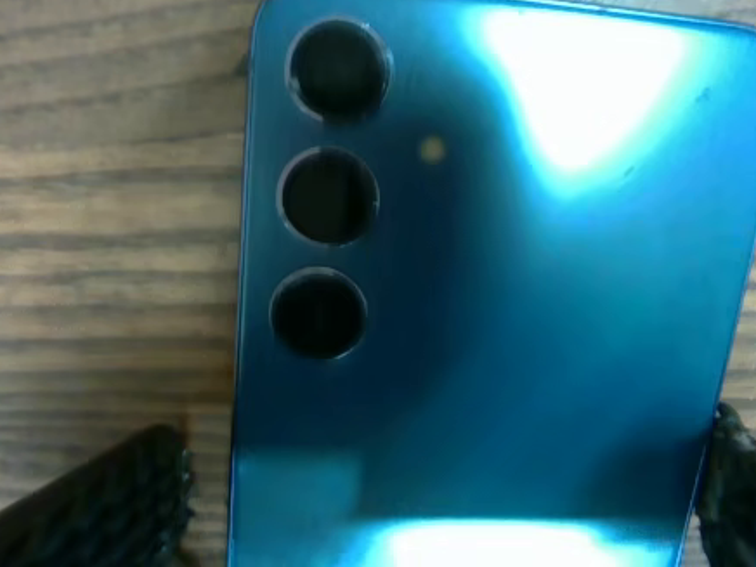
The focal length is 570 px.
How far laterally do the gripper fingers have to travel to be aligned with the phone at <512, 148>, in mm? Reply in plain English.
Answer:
The lateral offset of the phone at <512, 148> from the gripper fingertips is 13 mm to the right.
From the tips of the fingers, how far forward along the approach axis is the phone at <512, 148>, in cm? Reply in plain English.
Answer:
Projected onto the approach axis, the distance from the fingertips to the phone at <512, 148> comes to 0.6 cm.
